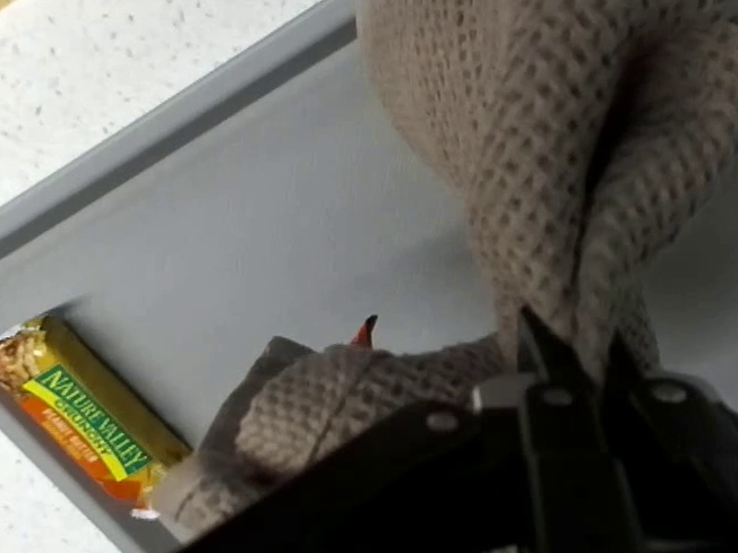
Query: what depth is the spot at 578,174 at
Answer in cm. Tell me briefly.
Result: I'd estimate 14.3 centimeters.
Query: what depth is the spot at 24,241 at
Answer in cm. Tell me briefly.
Result: I'd estimate 38.7 centimeters.
Query: what depth is the spot at 113,428 at
Answer in cm. Tell me briefly.
Result: I'd estimate 40.2 centimeters.
Query: what depth is the spot at 632,81 at
Answer in cm. Tell me briefly.
Result: I'd estimate 15.0 centimeters.
Query: what depth is the spot at 217,152 at
Answer in cm. Tell me briefly.
Result: I'd estimate 36.1 centimeters.
Query: what depth is the spot at 335,166 at
Answer in cm. Tell me briefly.
Result: I'd estimate 35.8 centimeters.
Query: Quick check: how far is the spot at 113,428 from the spot at 632,81, in cm? Tell me briefly.
Result: Approximately 32.2 centimeters.
